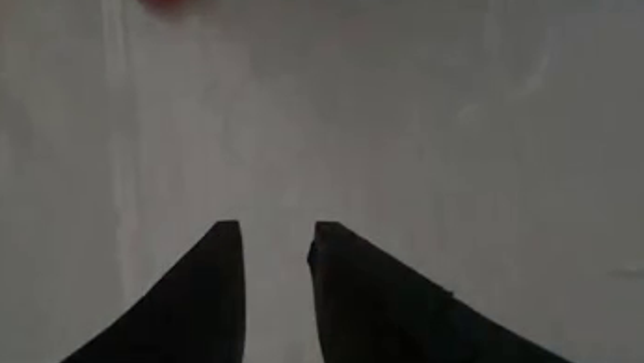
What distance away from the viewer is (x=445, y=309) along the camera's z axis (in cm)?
7.6

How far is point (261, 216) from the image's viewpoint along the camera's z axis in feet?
0.751

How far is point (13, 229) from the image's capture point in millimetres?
227

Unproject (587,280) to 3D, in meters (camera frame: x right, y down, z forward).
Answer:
(0.087, 0.032, 0.221)

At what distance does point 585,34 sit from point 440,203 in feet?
0.303

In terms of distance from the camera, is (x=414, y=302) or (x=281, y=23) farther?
(x=281, y=23)

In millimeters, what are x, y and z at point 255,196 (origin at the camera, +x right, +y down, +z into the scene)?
(-26, 6, 232)

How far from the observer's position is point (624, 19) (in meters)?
0.256

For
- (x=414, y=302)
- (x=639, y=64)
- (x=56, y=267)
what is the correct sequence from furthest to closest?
1. (x=639, y=64)
2. (x=56, y=267)
3. (x=414, y=302)

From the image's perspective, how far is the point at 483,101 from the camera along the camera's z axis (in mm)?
244

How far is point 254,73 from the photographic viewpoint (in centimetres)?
25.0

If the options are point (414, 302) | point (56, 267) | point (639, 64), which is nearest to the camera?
point (414, 302)

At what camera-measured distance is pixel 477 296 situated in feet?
0.720

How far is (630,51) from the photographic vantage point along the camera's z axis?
25.1 centimetres

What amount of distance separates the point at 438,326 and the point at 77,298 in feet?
0.596

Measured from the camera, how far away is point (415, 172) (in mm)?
235

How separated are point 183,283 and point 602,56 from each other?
22.1cm

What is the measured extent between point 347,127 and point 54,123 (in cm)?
12.2

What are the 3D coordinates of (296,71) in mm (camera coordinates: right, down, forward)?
(-11, -45, 250)

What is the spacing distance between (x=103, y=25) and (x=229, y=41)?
6.0 centimetres

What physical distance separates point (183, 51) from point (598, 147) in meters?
0.165

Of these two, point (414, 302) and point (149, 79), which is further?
point (149, 79)
